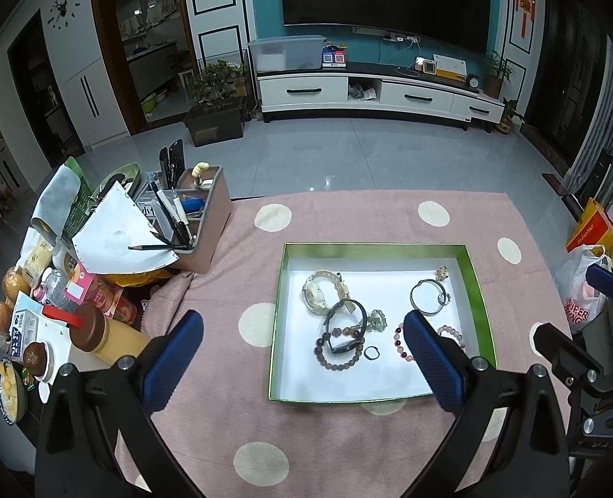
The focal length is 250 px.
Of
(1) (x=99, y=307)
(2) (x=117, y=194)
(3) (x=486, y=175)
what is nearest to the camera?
(1) (x=99, y=307)

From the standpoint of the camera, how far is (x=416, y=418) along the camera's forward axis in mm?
248

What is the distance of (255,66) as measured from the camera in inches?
49.57

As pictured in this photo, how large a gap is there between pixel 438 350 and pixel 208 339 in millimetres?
331

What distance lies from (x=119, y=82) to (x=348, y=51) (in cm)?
205.9

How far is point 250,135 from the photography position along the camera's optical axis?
152.7 centimetres

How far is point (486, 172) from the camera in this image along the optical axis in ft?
4.18

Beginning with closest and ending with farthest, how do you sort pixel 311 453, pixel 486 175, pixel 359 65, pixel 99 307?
1. pixel 311 453
2. pixel 99 307
3. pixel 486 175
4. pixel 359 65

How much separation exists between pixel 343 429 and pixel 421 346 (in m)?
0.25

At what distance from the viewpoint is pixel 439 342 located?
0.08 m

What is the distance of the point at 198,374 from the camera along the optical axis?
0.967 ft

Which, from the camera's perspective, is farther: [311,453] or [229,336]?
[229,336]

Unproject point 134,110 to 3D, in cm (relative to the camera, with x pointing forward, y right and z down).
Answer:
(173.7, -173.4, -138.2)

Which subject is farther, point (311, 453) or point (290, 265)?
point (290, 265)

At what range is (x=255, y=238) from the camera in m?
0.43

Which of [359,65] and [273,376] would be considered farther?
[359,65]

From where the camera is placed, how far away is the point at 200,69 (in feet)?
4.67

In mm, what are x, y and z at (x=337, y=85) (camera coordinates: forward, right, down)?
(1391, 217, -1097)

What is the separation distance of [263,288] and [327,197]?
223 mm

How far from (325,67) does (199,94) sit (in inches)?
36.26

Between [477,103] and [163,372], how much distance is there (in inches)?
89.93

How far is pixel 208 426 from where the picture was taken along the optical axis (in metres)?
0.25

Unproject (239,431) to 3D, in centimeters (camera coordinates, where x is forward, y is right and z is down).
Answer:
(24.9, -8.5, 24.1)
